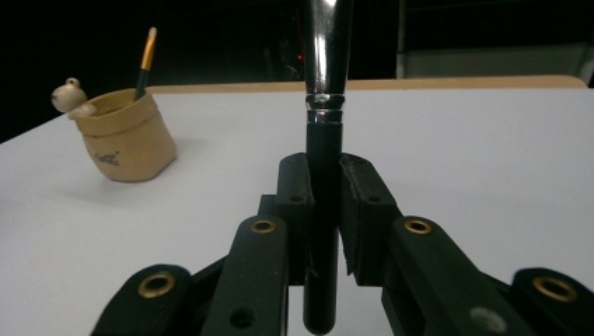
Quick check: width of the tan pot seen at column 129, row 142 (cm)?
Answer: 7.6 cm
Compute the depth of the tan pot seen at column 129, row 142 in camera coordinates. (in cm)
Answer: 28.8 cm
